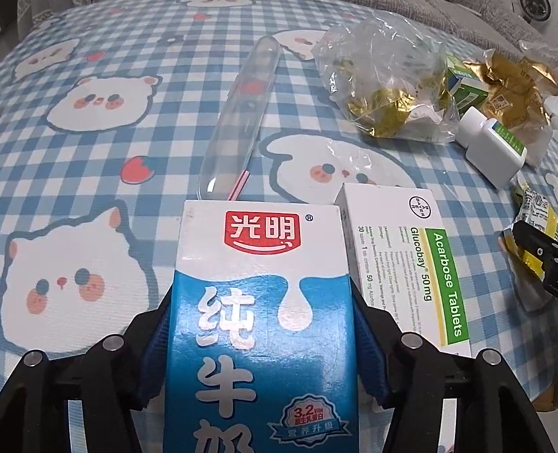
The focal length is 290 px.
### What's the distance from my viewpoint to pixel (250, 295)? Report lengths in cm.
9.7 centimetres

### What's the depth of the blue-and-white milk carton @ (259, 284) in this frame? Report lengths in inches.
3.9 inches

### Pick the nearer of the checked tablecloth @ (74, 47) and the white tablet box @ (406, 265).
the white tablet box

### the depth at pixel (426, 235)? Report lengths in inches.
5.6 inches

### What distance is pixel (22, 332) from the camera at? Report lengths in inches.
4.1 inches

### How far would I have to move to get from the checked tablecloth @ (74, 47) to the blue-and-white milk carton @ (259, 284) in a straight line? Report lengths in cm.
36.9 centimetres

